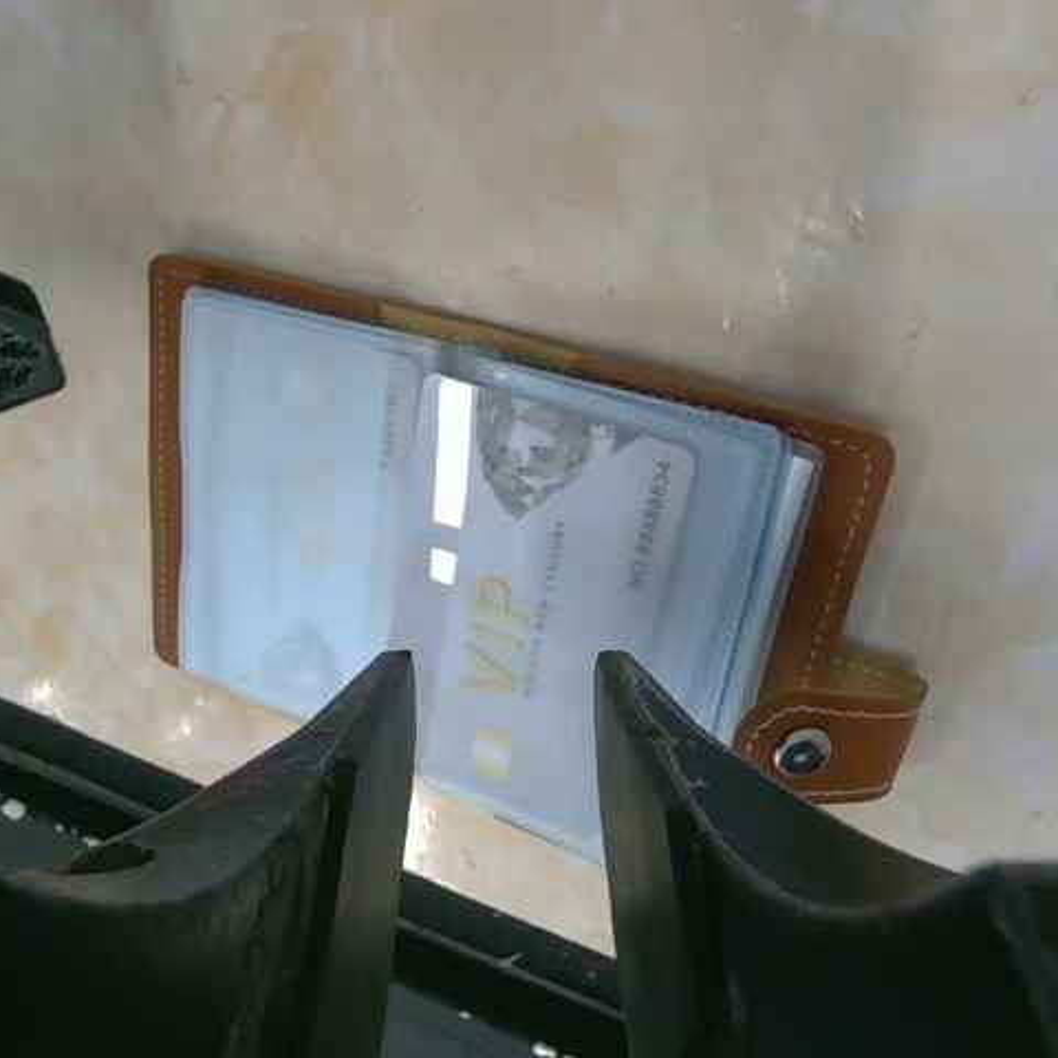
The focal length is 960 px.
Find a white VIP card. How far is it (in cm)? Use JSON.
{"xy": [552, 494], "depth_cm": 17.8}
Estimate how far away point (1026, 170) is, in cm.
14.2
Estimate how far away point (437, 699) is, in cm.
20.2
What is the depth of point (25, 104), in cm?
21.6
